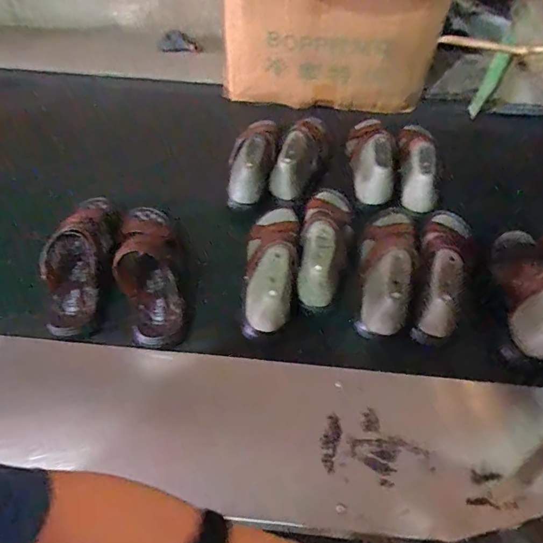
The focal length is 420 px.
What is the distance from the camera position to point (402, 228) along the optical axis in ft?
2.62

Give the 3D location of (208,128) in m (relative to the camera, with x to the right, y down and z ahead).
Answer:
(-0.185, -0.424, 1.237)

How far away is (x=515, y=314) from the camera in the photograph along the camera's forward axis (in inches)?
26.98

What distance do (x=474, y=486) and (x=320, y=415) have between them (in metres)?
0.23

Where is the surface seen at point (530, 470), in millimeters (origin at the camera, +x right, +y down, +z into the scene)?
(368, 282, 593)

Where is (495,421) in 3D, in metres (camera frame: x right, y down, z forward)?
(0.338, 0.225, 0.630)

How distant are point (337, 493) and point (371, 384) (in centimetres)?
16.4

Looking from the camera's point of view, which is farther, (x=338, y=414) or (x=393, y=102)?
(x=393, y=102)

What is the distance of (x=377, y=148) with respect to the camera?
86.5 cm

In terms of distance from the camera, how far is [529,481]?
1.912 feet

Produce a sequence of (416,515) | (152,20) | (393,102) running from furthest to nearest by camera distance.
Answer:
(152,20) > (393,102) > (416,515)

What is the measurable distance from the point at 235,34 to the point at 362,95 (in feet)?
1.15

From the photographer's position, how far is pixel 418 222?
2.689 feet

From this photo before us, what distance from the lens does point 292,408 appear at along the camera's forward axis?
2.076 feet

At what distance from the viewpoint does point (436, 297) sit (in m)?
0.67

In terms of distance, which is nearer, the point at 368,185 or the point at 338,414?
the point at 338,414

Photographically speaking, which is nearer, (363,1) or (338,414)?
(338,414)

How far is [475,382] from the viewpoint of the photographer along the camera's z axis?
66.1 centimetres

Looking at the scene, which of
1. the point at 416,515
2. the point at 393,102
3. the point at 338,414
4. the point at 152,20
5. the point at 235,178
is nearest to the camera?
the point at 416,515

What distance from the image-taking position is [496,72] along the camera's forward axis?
3.297ft

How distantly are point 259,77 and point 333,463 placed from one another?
0.91 m

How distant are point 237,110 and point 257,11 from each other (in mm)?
320

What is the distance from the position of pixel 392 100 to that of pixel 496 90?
24.3 cm
